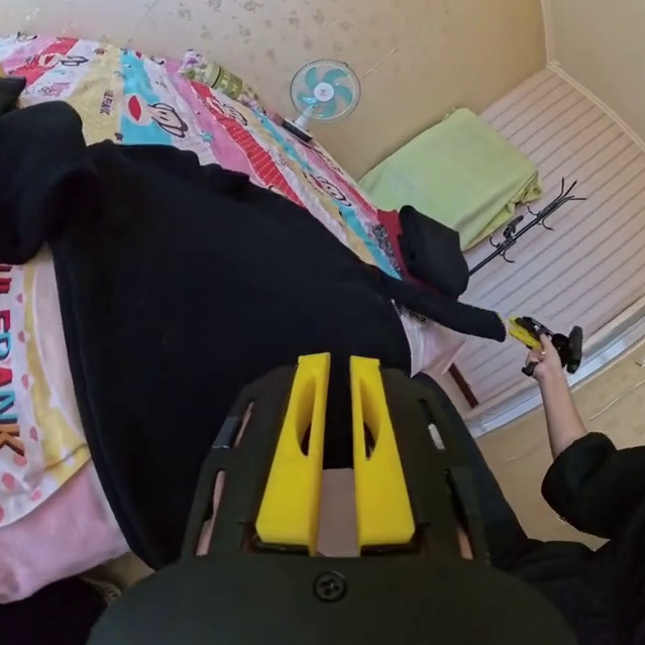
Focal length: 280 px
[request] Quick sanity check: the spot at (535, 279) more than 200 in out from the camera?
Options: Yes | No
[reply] No
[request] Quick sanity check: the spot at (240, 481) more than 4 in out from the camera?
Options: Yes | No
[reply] No
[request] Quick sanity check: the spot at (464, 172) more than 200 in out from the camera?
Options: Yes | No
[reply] No
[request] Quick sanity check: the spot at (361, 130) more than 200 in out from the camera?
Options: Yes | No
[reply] No
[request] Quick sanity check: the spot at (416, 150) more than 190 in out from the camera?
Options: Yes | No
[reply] No
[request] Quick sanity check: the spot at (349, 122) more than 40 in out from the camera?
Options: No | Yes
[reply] Yes
